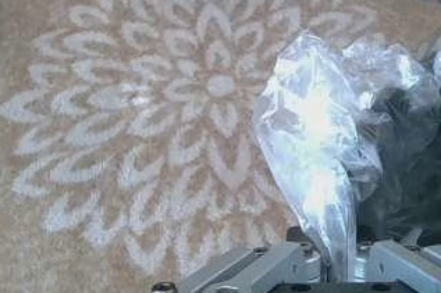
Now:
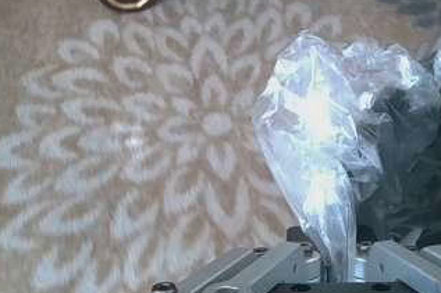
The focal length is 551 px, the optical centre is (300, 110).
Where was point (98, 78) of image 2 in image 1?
[107, 41]
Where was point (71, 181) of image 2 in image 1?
[81, 135]
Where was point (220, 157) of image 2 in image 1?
[223, 115]
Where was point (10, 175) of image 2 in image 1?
[23, 128]
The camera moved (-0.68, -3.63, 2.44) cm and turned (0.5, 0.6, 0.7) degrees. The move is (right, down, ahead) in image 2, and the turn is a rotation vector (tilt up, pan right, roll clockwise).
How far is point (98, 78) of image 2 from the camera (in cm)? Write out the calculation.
Match in image 1: (107, 41)
Lens distortion: small
With the camera's turn undone = (107, 41) rotated by (-0.5, -0.6, -0.7) degrees = (100, 48)
Shift in y = 48 - 78 = -30 px
Pixels from centre = 48 - 110 = -62 px
Depth = (focal length * move down - pixels from centre * move ahead) / shift = (551 * (-3.63) - (-62) * 2.44) / (-30) = (-2000.13 - (-151.28)) / (-30) = -1848.85 / (-30) = 61.6 cm
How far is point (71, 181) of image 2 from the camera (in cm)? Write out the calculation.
Match in image 1: (81, 135)
Lens distortion: small
With the camera's turn undone = (81, 135) rotated by (-0.5, -0.6, -0.7) degrees = (75, 143)
Shift in y = 143 - 181 = -38 px
Pixels from centre = 143 - 110 = 33 px
Depth = (focal length * move down - pixels from centre * move ahead) / shift = (551 * (-3.63) - 33 * 2.44) / (-38) = (-2000.13 - 80.52) / (-38) = -2080.65 / (-38) = 54.8 cm
